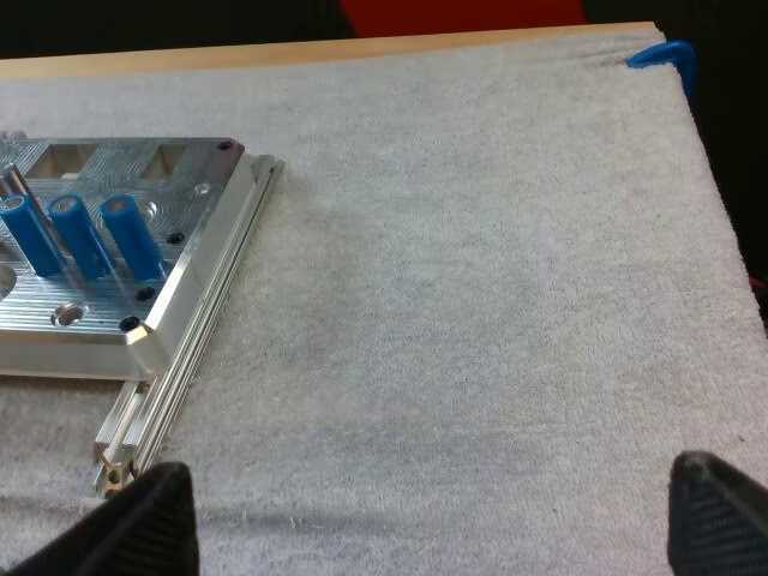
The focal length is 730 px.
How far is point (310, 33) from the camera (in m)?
1.024
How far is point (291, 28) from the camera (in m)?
1.020
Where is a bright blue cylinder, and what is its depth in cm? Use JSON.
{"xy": [19, 215], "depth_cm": 38.7}
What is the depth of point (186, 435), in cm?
39.6
